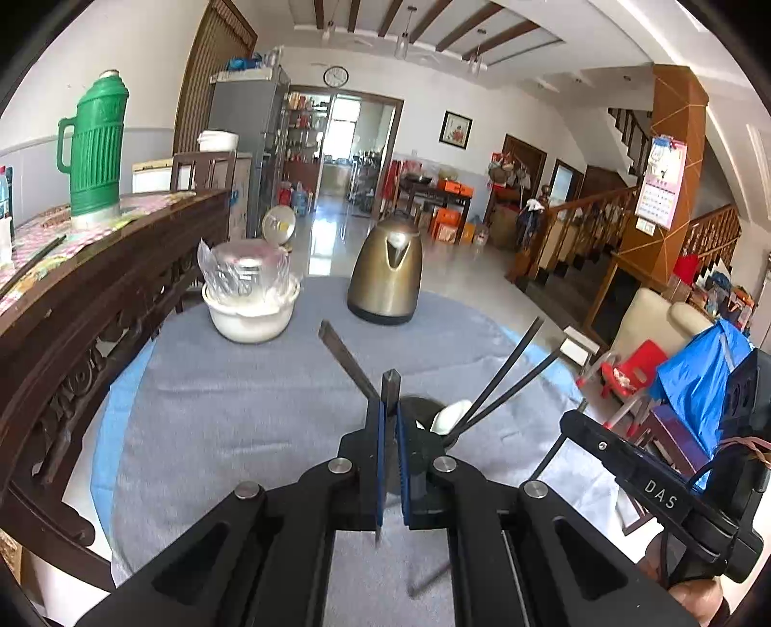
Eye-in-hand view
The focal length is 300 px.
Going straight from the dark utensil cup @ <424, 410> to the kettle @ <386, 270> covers 33.6 centimetres.
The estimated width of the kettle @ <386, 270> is 14.0 centimetres.
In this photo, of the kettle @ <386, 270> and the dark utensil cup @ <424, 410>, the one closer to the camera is the dark utensil cup.
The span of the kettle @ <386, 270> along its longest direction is 24.1 centimetres.
